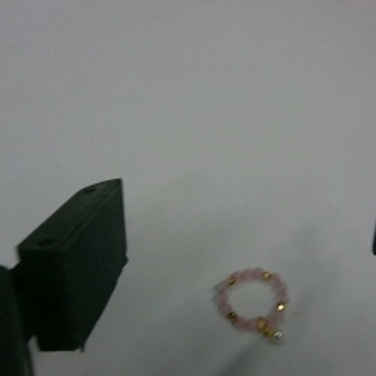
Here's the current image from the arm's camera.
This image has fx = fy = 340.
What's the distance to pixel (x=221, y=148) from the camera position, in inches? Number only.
7.2
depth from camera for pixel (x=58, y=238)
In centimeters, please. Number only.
7.1
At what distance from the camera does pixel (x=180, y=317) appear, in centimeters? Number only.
12.9
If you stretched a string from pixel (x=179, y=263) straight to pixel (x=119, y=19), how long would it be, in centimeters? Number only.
20.2
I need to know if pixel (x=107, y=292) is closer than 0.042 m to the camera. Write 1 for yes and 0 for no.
0
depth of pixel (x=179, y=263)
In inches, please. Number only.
5.6
